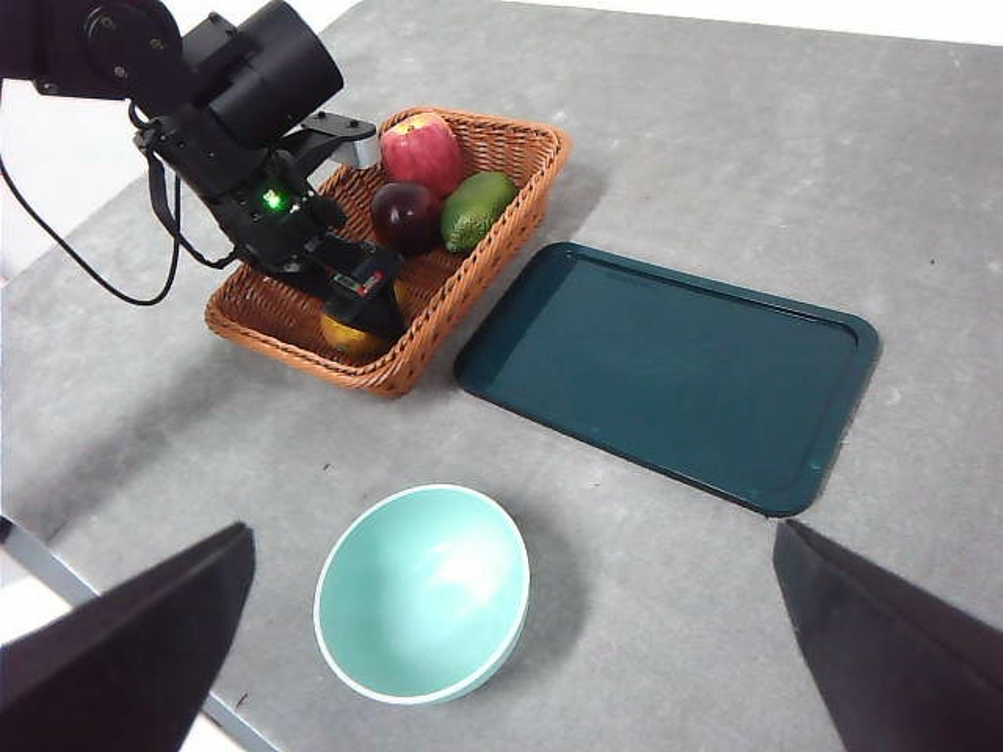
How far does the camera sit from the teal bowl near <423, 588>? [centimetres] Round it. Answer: roughly 43 cm
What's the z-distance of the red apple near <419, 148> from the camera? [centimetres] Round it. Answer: roughly 59 cm
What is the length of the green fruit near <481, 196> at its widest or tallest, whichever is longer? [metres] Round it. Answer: roughly 0.07 m
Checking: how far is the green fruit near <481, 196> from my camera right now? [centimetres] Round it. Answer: roughly 56 cm
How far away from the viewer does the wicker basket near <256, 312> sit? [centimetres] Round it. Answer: roughly 57 cm
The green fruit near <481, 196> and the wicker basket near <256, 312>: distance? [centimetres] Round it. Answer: roughly 21 cm
